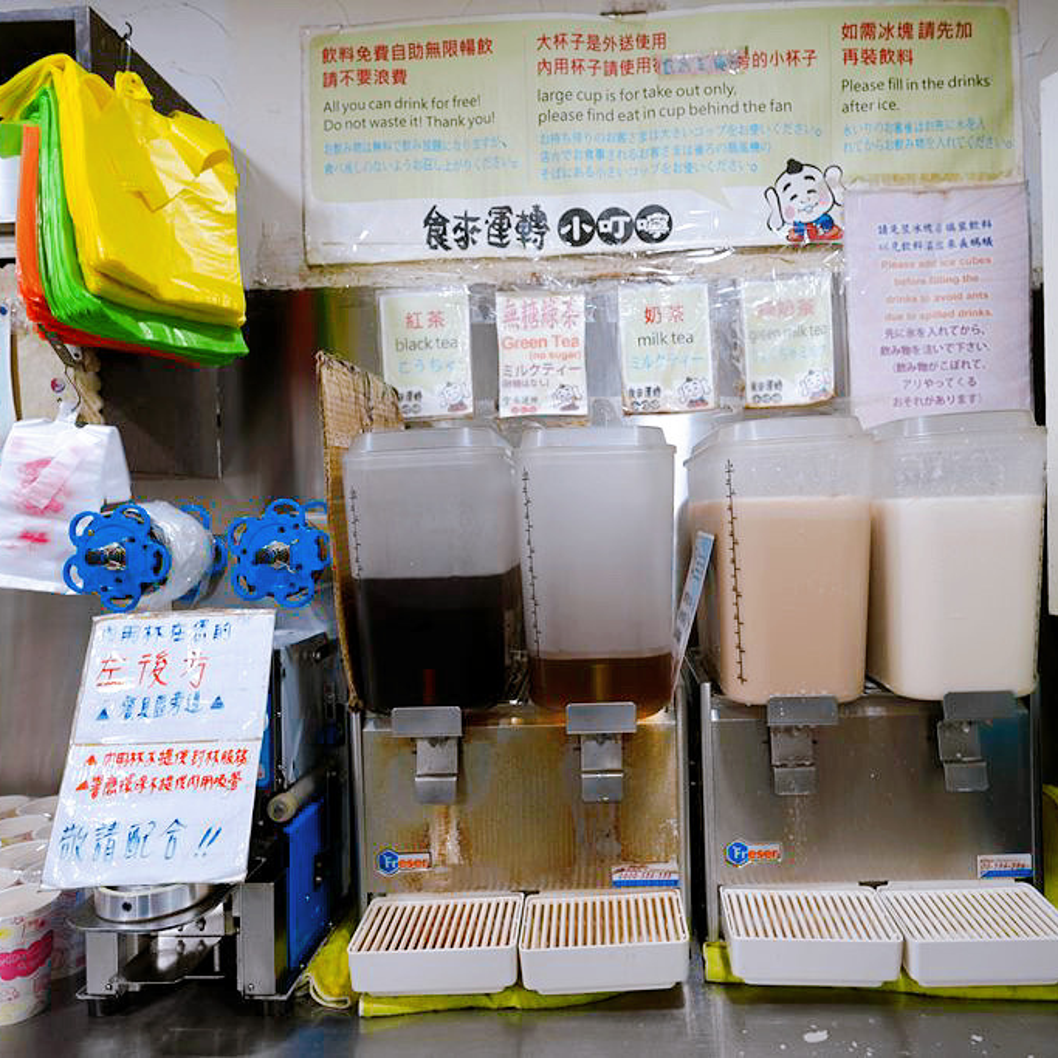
I want to know how far the yellow plastic bag at 140,192 is from the camera. Answer in a sentence.
Answer: It's about 124.5 cm away.
Quick one: how much further out is the surface at 262,208 than the yellow cloth on floor at 905,982? Answer in a sentence.
Answer: The surface at 262,208 is 49.0 cm farther back.
For this image, determine the depth of the surface at 182,638. Tell me briefly.
Answer: Roughly 114.6 cm.
When you look at this picture and think about how far things are from the camera, which would you say is nearer, the white plastic container at 958,553 or the surface at 600,267? Tell me briefly.
Answer: The white plastic container at 958,553, I think.
